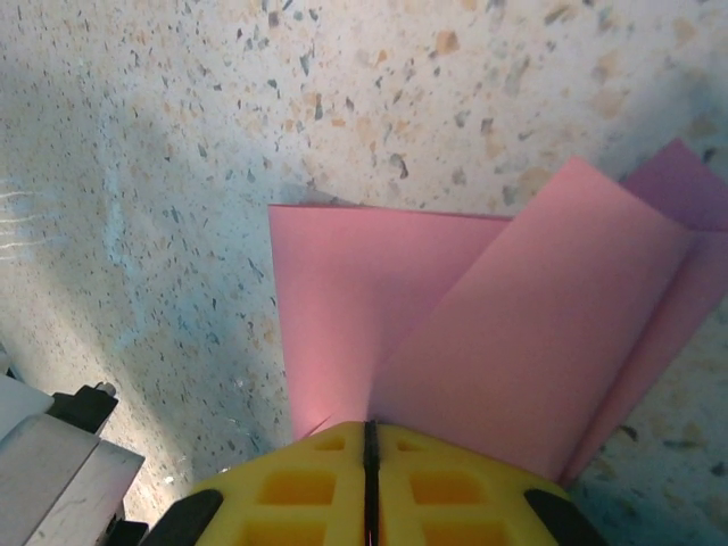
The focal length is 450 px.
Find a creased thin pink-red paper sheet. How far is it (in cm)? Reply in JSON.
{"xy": [504, 338], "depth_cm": 6.6}
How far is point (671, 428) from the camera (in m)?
0.056
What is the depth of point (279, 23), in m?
0.086
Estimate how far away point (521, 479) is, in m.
0.065
